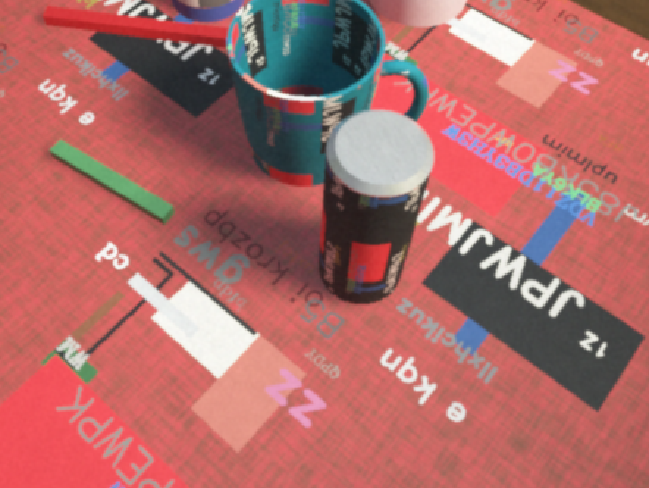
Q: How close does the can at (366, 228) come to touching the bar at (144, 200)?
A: 0.103 m
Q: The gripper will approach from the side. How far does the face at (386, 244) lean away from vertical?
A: 0 degrees
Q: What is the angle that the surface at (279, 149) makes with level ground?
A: 84 degrees
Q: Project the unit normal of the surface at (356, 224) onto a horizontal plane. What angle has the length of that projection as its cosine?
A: 0 degrees
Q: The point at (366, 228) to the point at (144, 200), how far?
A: 0.178 m
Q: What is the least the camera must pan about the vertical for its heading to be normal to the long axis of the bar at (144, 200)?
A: 32 degrees
